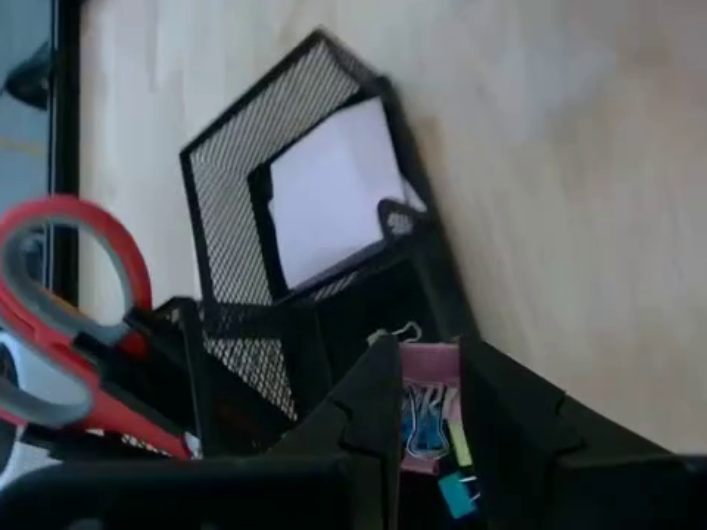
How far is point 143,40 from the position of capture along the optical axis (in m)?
0.384

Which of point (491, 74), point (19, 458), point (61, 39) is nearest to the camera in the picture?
point (491, 74)

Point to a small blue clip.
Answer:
(423, 420)

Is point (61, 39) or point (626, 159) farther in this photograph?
point (61, 39)

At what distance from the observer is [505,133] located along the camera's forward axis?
0.625 feet

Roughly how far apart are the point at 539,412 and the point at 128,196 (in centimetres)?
37.1

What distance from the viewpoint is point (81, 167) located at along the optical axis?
43.0cm

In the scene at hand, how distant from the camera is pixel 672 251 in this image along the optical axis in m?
0.150

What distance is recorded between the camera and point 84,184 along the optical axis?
1.386ft

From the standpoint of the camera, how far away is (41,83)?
1.512 feet

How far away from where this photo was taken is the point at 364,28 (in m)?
0.244

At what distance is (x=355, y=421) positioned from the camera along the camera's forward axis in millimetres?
66

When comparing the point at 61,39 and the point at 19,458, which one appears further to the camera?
the point at 61,39

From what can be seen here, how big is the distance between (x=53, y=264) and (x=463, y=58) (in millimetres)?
364

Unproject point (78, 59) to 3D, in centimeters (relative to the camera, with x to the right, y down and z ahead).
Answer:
(-25.2, -18.9, 45.4)

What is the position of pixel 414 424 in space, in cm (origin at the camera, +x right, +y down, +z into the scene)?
(2.3, 5.9, 17.4)

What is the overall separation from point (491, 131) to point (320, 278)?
0.096 metres

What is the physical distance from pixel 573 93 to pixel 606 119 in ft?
0.055
